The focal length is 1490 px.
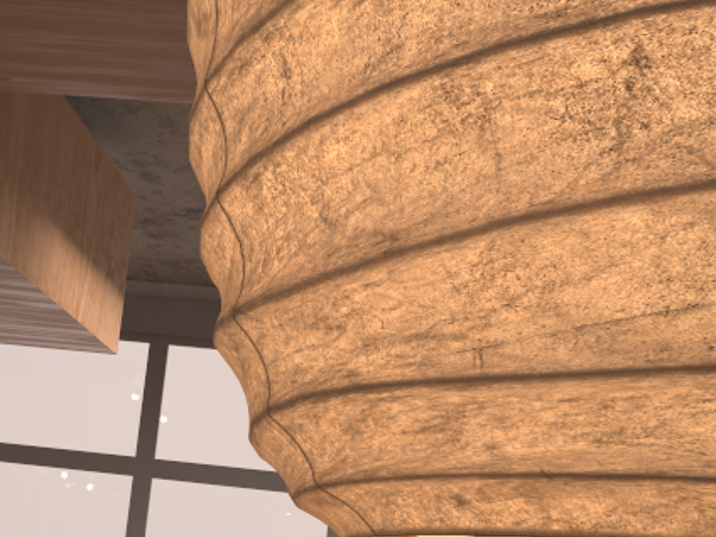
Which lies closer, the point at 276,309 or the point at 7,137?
the point at 276,309

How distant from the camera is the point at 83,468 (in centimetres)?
750

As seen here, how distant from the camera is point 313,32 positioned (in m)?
0.30

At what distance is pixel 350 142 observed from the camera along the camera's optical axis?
0.29 meters

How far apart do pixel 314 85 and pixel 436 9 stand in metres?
0.04

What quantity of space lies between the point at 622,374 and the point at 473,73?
2.2 inches

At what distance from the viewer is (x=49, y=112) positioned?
435 cm

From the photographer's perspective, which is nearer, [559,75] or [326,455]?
[559,75]

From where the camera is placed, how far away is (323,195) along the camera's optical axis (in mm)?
302

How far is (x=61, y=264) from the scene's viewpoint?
15.0 ft

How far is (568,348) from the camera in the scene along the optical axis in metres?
0.26

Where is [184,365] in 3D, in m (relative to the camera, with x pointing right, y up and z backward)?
(-0.88, -0.48, -7.61)

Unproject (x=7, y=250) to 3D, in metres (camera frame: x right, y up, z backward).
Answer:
(-0.94, 0.05, -4.04)

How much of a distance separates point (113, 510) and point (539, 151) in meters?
7.40

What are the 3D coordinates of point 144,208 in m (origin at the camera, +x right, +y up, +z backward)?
(-0.90, 0.25, -6.37)

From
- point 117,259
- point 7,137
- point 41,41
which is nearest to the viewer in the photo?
point 41,41

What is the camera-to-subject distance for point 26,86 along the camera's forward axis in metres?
3.22

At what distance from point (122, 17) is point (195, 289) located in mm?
4943

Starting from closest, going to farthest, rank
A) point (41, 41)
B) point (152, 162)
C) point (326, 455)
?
1. point (326, 455)
2. point (41, 41)
3. point (152, 162)

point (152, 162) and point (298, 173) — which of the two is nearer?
point (298, 173)

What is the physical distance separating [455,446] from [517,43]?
0.24 feet

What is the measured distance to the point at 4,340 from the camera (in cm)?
527

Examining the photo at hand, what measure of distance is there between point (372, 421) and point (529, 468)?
0.04 metres
